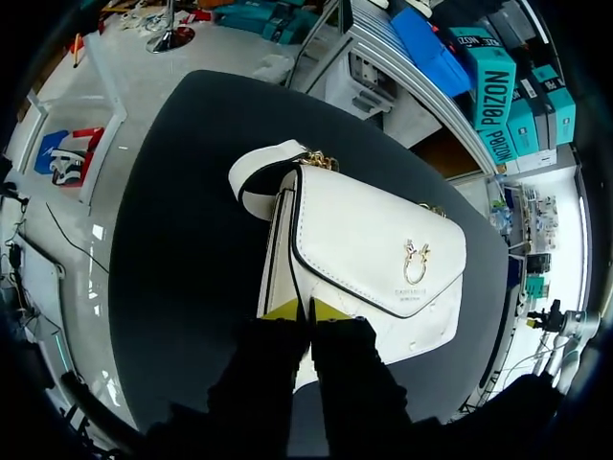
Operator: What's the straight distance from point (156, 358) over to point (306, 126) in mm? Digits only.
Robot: 228
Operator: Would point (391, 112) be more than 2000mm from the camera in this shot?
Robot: nope
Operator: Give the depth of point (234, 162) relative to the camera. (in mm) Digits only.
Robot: 138
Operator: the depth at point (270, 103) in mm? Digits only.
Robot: 155
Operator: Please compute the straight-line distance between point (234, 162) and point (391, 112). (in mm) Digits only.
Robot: 1261
